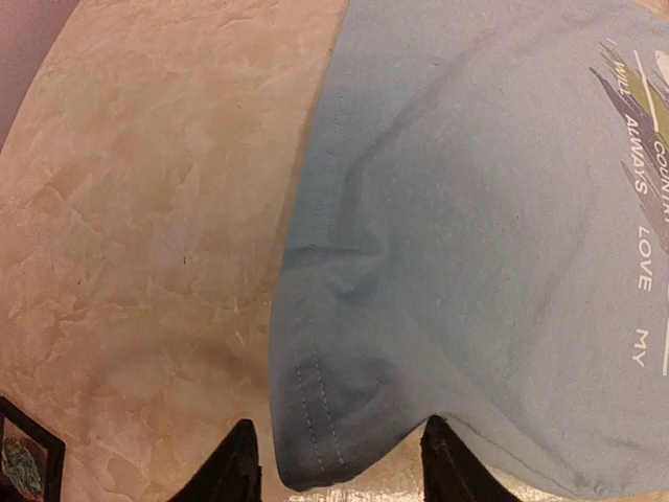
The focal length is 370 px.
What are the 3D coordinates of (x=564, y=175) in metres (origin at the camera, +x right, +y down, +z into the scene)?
(0.144, -0.048, 0.198)

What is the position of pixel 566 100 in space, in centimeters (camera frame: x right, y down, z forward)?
(16.4, -10.7, 21.2)

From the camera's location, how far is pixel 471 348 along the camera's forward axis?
0.575 feet

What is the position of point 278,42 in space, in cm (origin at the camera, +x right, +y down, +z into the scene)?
(-3.9, -14.4, 22.4)

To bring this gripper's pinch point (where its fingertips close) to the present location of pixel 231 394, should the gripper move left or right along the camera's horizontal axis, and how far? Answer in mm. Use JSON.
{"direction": "left", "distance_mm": 54}

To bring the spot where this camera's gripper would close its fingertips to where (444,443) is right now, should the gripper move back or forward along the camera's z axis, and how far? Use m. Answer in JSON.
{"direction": "back", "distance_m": 0.019}

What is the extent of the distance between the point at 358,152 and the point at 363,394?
129 mm

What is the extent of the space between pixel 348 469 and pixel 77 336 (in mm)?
171

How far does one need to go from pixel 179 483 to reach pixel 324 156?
19.9 centimetres

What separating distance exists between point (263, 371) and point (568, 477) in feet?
0.61

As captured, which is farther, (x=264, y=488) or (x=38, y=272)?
(x=38, y=272)

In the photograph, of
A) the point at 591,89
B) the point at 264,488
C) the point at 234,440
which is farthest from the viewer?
the point at 591,89

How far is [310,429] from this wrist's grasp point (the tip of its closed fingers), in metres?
0.08

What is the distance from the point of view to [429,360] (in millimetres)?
174

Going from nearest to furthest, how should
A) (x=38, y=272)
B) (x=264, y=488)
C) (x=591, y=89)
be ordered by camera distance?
(x=264, y=488), (x=38, y=272), (x=591, y=89)

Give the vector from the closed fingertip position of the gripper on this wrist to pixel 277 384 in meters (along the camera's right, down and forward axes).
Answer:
(-0.030, 0.015, 0.079)

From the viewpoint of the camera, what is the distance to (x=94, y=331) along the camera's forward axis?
0.592 ft

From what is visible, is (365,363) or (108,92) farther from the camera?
(108,92)

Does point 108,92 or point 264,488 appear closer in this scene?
point 264,488

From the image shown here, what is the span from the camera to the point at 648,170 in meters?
0.20

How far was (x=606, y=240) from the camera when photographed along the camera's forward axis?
188 mm

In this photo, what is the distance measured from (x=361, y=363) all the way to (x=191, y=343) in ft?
0.29

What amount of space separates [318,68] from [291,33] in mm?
41

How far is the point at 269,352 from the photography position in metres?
0.18

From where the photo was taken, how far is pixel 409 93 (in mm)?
211

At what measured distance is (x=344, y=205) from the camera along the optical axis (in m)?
0.19

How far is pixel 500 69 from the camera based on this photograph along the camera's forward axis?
8.56 inches
